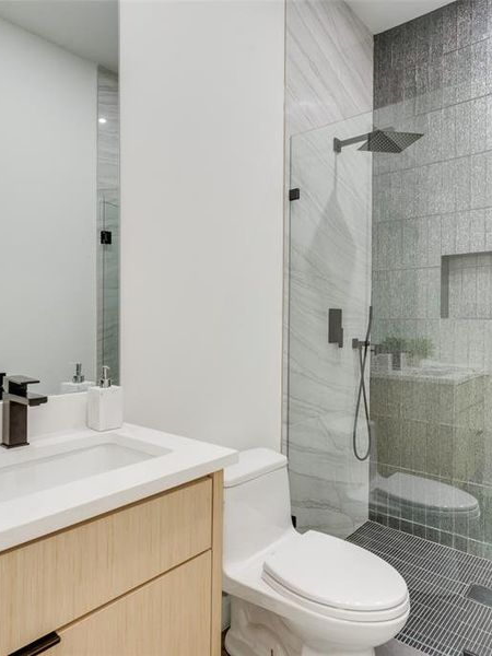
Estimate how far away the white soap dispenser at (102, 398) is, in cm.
130.5
